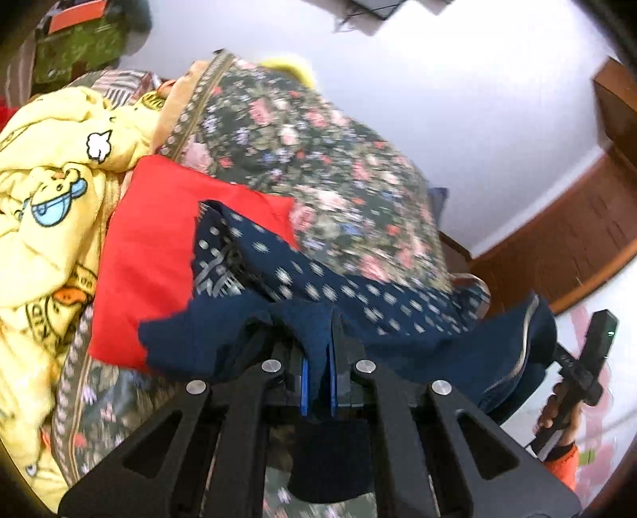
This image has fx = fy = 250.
What is the distance between the camera and point (221, 225)? Tell me briefly.
Roughly 0.229 meters.
Compute the depth of the folded red cloth at (159, 247) in camera coordinates. Tell me briefly.
Approximately 0.207 meters.
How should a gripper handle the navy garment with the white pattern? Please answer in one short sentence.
It should grasp the fabric gently but firmly and lift it slowly so that it does not snag or drag other items along.
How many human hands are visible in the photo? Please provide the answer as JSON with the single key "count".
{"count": 1}
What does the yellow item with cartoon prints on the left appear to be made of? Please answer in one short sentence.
It appears to be made of a soft, plush fabric.
